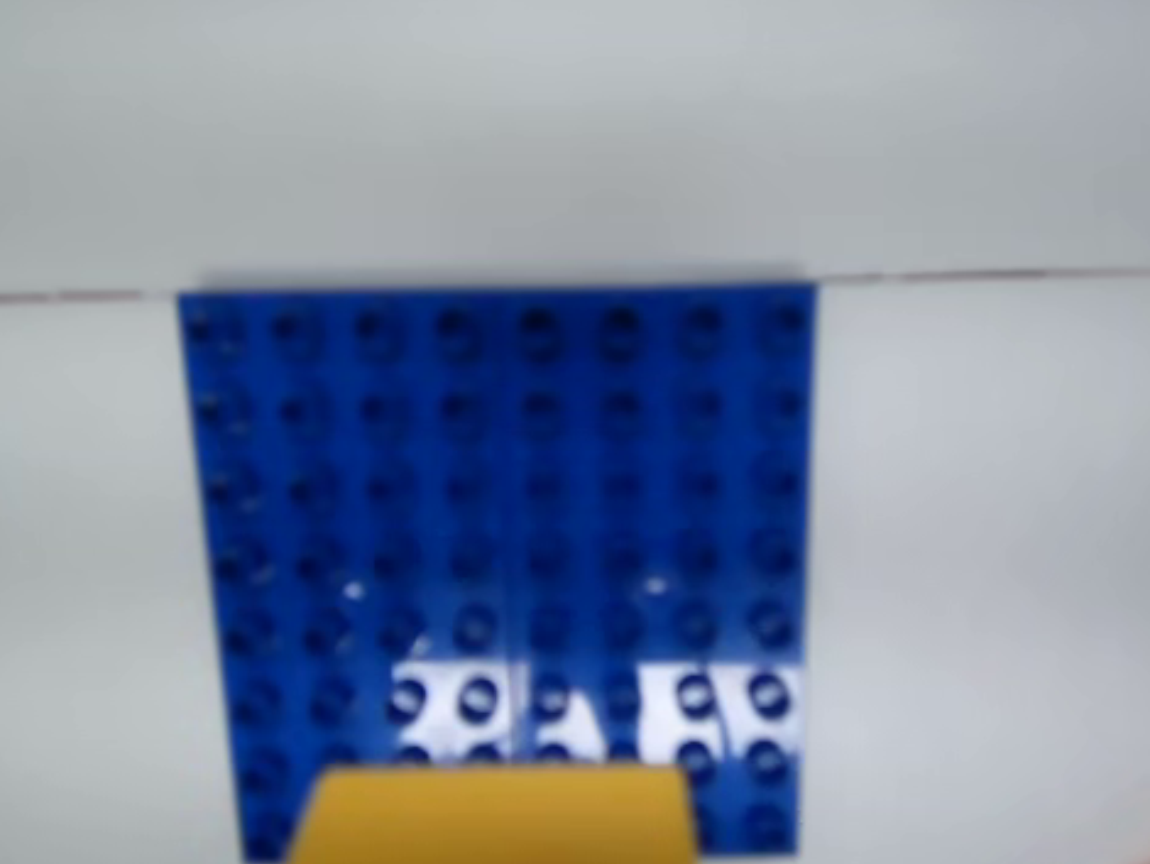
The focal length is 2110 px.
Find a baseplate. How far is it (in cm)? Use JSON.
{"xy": [505, 520], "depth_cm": 37.4}
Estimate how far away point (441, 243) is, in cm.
36.9
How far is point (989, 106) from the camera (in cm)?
36.7
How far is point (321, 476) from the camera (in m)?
0.373
